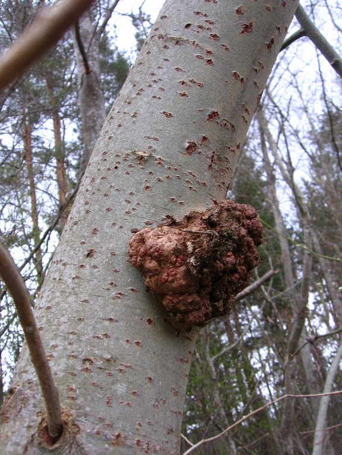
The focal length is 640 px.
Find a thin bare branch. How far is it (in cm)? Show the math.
Pixel: (81, 48)
Edge pixels: (76, 21), (88, 73)
Apparent span = √((88 - 76)² + (73 - 21)²) = 53 px
True span ≈ 40.0 cm
Depth = focal length · true span / apparent span = 640 · 40.0 / 53 = 483.0 cm
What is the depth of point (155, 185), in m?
2.73
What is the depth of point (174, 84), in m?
2.81
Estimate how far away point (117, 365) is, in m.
2.56
